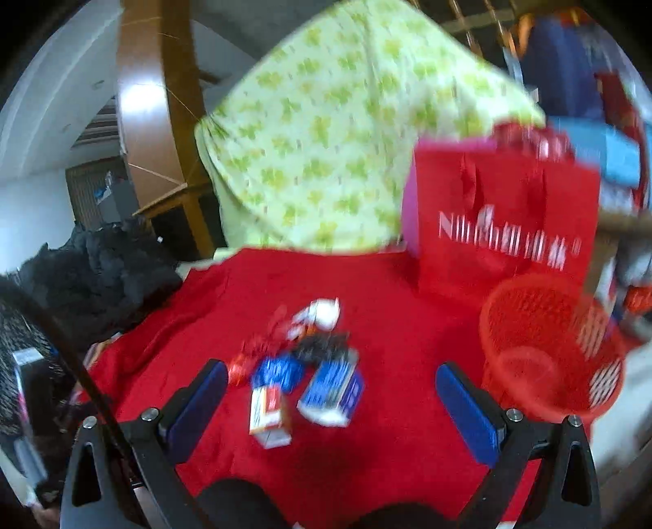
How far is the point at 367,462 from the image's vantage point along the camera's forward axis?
274mm

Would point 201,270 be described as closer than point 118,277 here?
No

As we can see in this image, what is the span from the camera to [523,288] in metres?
0.295

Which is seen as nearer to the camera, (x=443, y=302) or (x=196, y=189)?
(x=443, y=302)

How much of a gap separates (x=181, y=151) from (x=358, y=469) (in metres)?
1.330

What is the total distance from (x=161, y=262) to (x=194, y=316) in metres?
0.368

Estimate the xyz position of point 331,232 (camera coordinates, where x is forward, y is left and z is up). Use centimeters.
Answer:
(101.2, -0.6, 22.3)

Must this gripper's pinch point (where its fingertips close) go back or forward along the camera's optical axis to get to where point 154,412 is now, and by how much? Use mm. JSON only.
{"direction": "back", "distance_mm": 65}

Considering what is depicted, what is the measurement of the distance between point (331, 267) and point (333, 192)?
0.425m

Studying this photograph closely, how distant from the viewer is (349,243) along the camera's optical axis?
3.276ft

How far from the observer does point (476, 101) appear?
1.449ft

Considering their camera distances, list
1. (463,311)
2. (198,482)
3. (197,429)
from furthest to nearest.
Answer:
(463,311) > (198,482) > (197,429)

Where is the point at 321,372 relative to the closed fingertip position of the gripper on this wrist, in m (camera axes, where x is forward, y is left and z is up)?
(0.246, 0.014, -0.099)

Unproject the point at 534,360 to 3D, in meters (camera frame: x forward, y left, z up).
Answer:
(0.310, -0.354, -0.129)

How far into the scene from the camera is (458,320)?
1.528ft

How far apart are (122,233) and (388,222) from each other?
1236mm

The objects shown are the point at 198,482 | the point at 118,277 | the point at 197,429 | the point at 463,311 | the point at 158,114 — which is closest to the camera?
the point at 197,429

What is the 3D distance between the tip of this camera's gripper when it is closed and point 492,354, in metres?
0.203

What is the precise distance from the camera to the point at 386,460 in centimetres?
27.1

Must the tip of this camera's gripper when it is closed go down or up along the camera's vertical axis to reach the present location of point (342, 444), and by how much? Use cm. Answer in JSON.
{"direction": "down", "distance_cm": 18.8}

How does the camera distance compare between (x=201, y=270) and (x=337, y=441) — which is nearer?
(x=337, y=441)

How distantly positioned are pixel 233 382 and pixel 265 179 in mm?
942

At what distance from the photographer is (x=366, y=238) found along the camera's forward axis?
39.07 inches

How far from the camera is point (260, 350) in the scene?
0.396 metres

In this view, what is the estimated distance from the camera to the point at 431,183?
41.1 cm

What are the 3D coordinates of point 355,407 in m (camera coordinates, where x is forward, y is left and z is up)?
(0.349, -0.040, -0.185)

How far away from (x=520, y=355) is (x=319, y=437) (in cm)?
36.0
